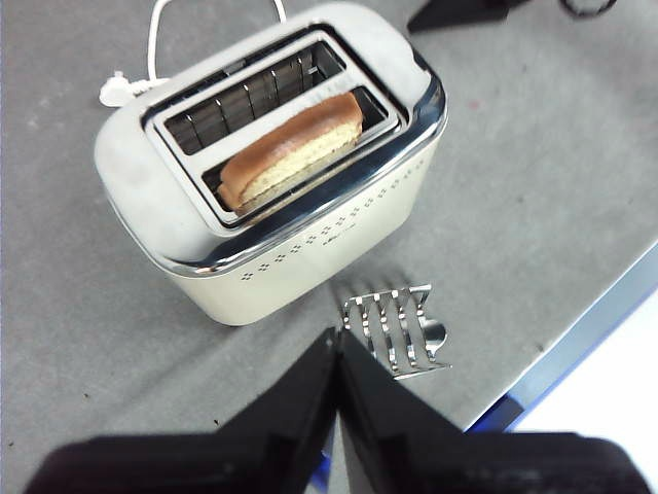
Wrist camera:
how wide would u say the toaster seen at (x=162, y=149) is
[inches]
9.8
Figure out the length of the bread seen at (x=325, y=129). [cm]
10.9
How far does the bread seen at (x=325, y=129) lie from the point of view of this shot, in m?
0.300
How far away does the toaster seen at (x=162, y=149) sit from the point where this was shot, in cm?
32.6
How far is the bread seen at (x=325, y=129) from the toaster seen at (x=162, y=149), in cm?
11.7
